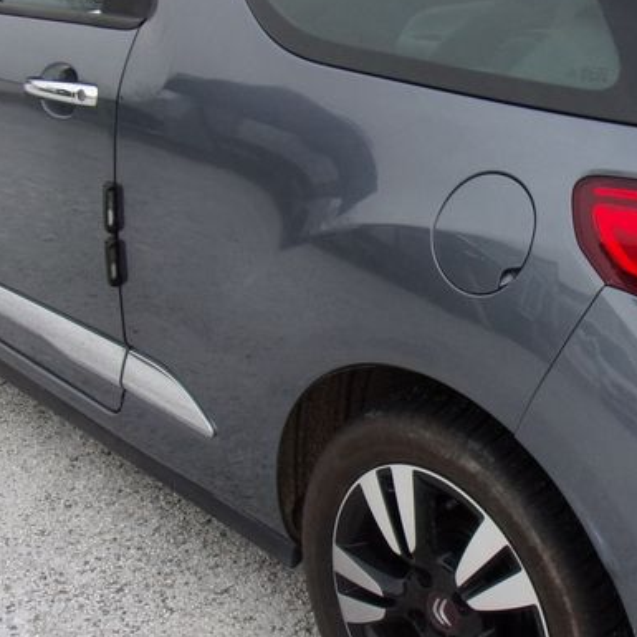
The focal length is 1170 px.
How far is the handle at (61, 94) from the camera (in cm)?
193.0
